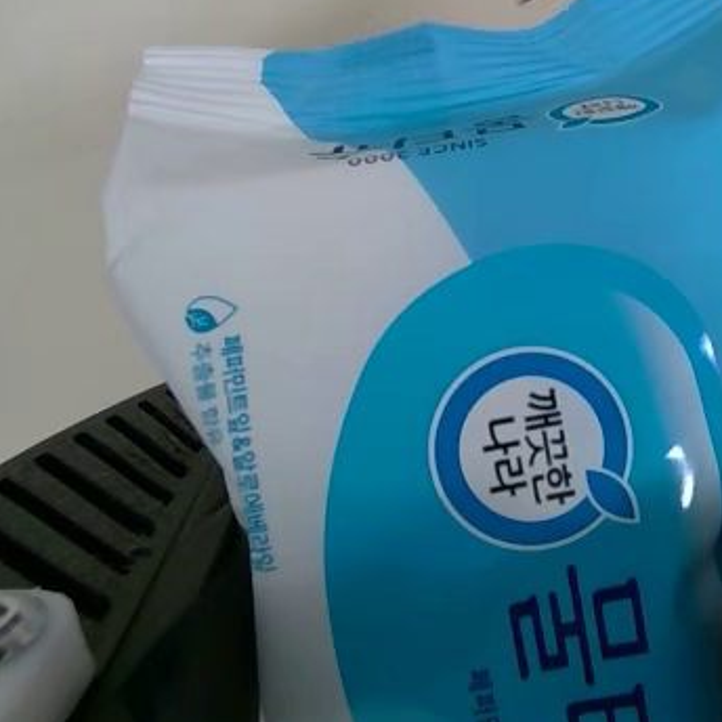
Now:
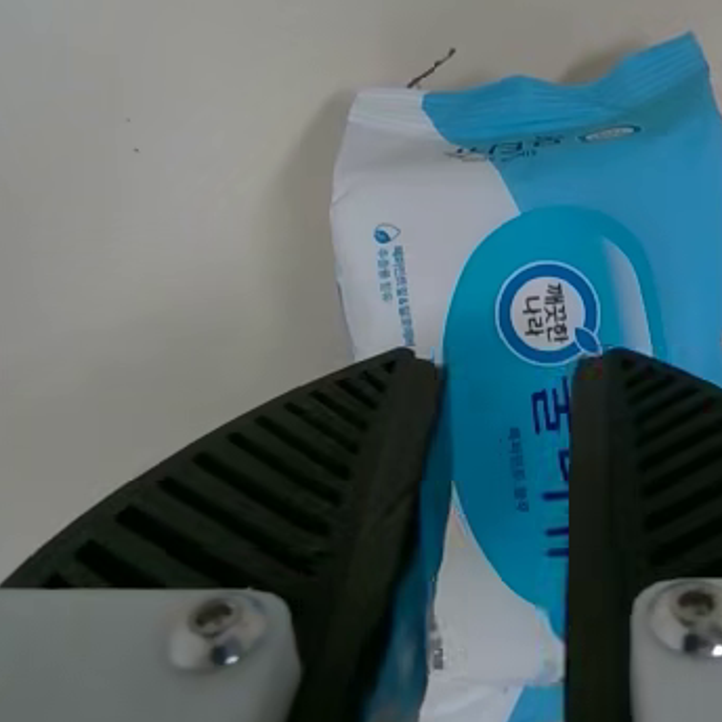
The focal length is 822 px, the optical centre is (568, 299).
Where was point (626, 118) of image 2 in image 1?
moved
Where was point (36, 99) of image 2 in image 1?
out of view
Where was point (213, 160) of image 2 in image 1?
out of view
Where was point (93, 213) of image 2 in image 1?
out of view
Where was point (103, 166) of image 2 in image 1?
out of view
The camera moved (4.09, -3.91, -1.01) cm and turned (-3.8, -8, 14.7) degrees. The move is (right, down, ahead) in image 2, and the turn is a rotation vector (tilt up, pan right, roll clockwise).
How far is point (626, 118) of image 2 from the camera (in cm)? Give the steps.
In image 1: it moved, so can't triangulate
Depth: about 16.2 cm
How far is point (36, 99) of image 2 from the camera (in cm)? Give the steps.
In image 1: out of view, so can't triangulate
Depth: about 20.3 cm
